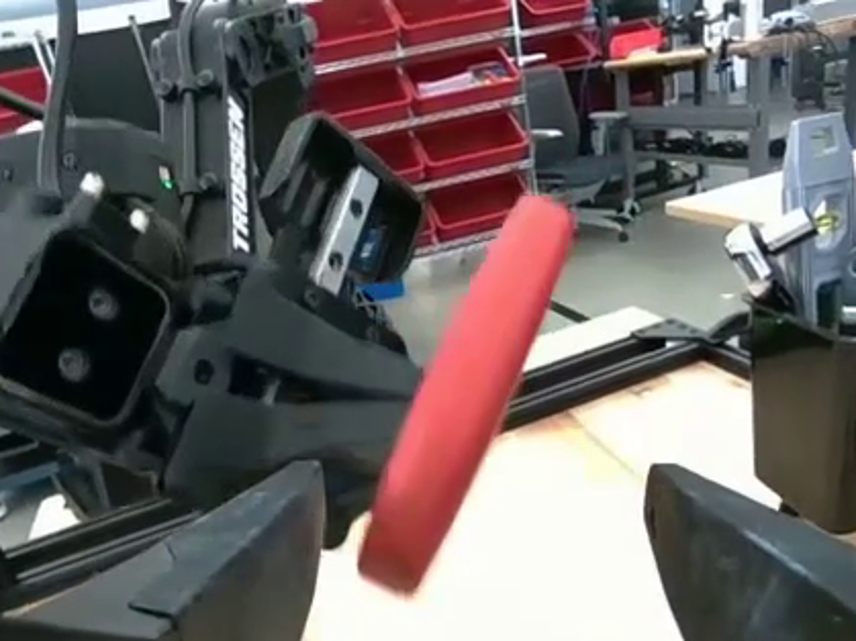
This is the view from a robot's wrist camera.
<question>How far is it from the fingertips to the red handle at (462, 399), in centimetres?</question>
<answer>1.6 cm</answer>
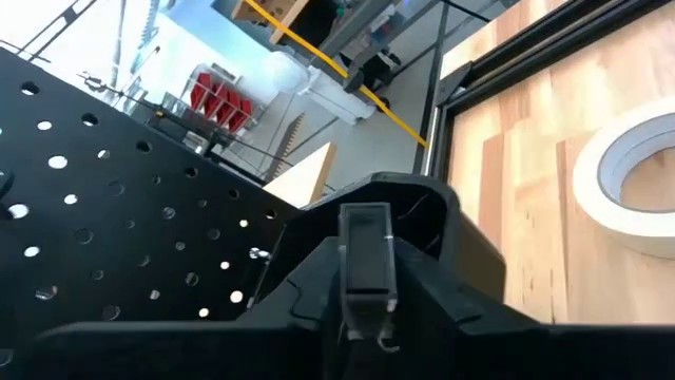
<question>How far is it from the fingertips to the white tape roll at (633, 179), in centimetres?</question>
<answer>28.6 cm</answer>
